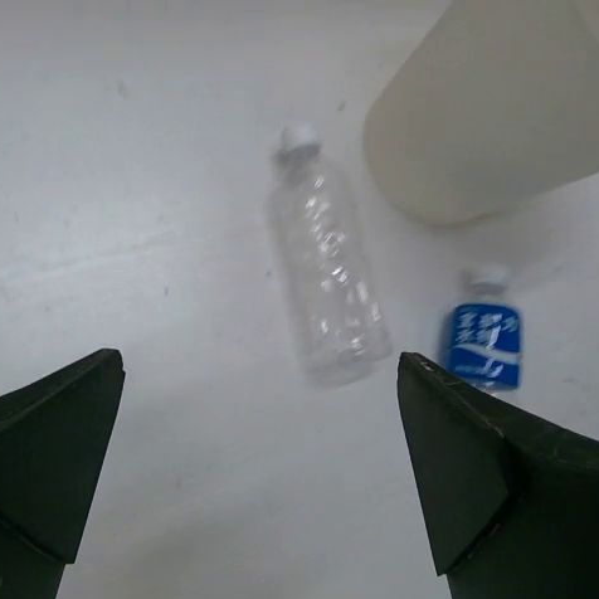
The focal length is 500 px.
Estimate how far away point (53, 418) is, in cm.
10.5
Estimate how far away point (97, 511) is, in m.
0.364
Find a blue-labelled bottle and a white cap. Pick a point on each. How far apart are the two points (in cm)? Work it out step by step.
Blue-labelled bottle: pixel (483, 352), depth ≈ 42.4 cm
White cap: pixel (297, 135), depth ≈ 41.2 cm
Difference across the image ≈ 24.4 cm
Depth difference = 42.4 − 41.2 = 1.2 cm
Distance = √(difference across the image² + depth difference²) = √(24.4² + 1.2²) = 24.4 cm
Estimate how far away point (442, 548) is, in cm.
10.9
